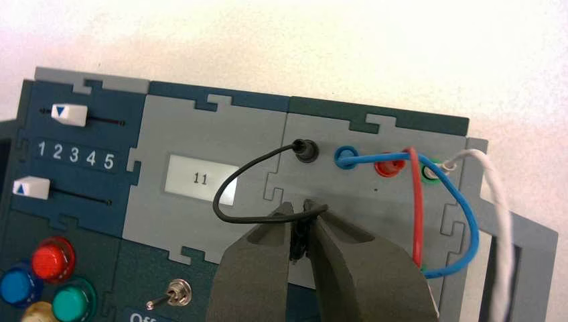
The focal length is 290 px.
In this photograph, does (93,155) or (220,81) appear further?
(220,81)

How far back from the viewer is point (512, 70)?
23.1 centimetres

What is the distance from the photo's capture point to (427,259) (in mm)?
155

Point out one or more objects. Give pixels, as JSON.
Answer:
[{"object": "black wire", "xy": [230, 180]}]

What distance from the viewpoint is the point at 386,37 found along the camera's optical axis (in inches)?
9.94

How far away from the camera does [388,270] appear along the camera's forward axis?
74 mm

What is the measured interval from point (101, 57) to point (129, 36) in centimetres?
4.1

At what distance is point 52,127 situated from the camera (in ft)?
0.694

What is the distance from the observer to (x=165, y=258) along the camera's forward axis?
0.616 ft

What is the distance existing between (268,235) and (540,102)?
25.8 centimetres

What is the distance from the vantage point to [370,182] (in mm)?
164

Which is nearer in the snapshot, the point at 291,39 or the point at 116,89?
the point at 116,89

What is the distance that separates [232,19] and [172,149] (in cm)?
16.3

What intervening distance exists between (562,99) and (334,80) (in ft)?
0.587

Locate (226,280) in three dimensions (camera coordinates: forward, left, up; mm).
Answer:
(71, 14, -30)

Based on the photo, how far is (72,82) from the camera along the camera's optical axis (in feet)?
0.690

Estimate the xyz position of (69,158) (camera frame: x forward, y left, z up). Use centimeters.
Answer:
(20.7, 15.5, 0.0)

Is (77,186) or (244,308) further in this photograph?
(77,186)
